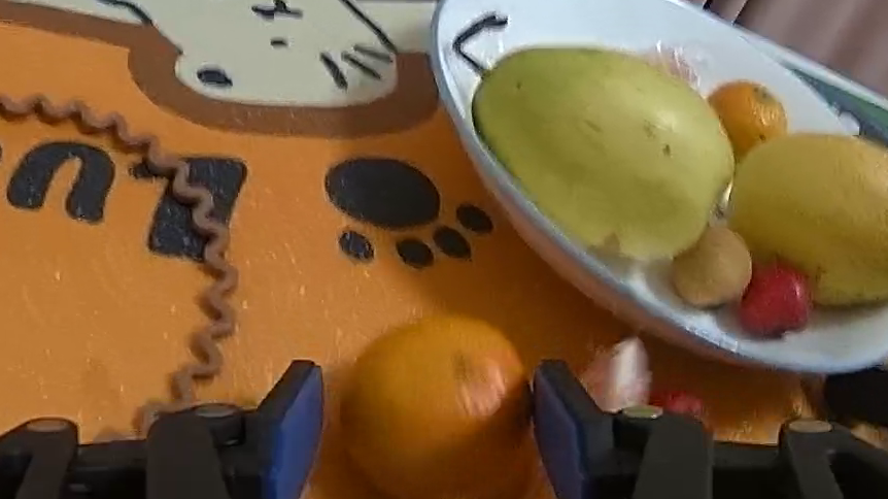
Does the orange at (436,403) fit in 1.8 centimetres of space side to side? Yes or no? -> No.
